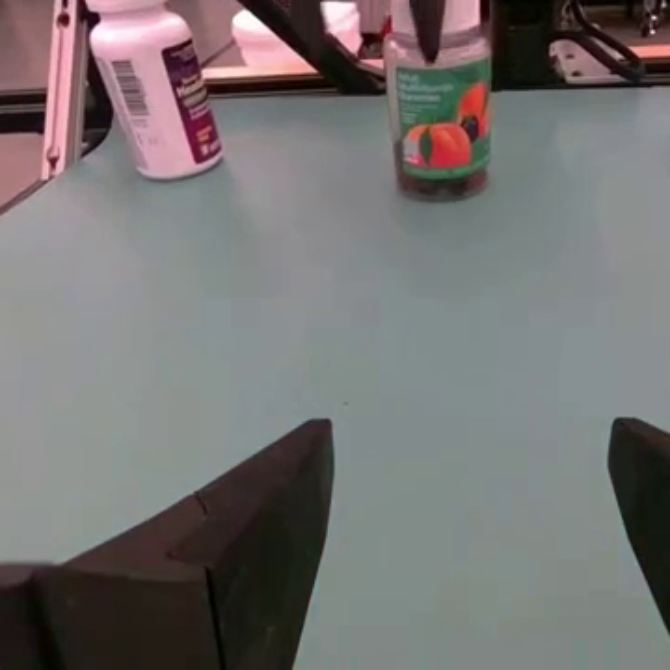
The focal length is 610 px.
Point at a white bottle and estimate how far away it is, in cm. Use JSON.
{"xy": [142, 45], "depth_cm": 38.4}
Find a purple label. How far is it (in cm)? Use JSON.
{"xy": [179, 58], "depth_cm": 40.0}
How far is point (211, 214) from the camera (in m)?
0.388
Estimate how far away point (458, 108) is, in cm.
33.8
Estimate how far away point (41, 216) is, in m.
0.402
